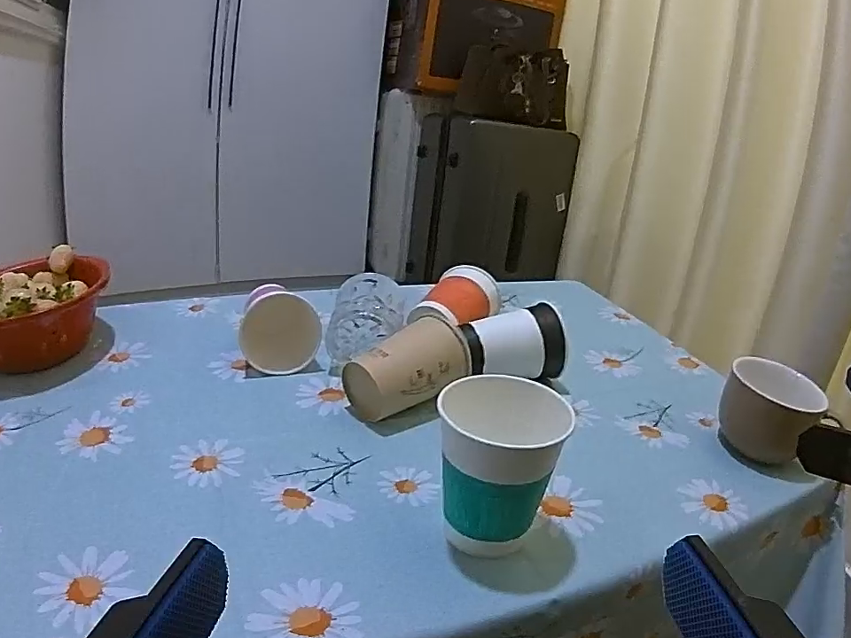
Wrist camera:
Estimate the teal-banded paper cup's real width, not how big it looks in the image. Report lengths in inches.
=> about 2.4 inches
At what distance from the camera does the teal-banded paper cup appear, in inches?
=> about 12.9 inches
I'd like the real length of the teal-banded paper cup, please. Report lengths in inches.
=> about 4.1 inches
